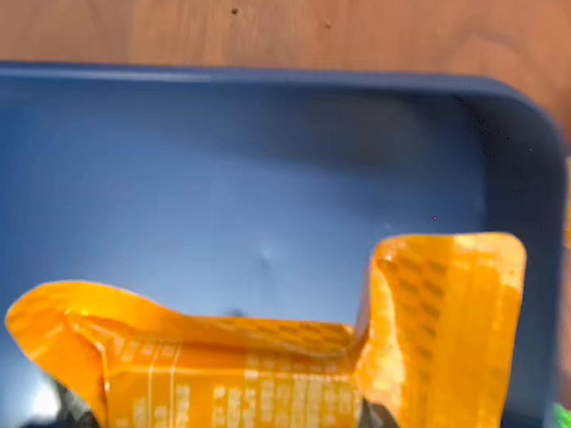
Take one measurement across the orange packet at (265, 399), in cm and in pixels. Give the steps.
Real size ≈ 6.9 cm
Edges: (84, 401), (505, 397)
Apparent size = √((505 − 84)² + (401 − 397)²) = 421 px
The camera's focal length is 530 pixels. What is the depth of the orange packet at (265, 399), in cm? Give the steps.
Depth = focal length × real size ÷ apparent size = 530 × 6.9 ÷ 421 = 8.7 cm
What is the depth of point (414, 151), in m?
0.173
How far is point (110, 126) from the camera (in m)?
0.182
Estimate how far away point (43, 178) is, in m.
0.186
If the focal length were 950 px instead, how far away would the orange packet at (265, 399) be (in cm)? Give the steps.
Depth = focal length × real size ÷ apparent size = 950 × 6.9 ÷ 421 = 15.6 cm
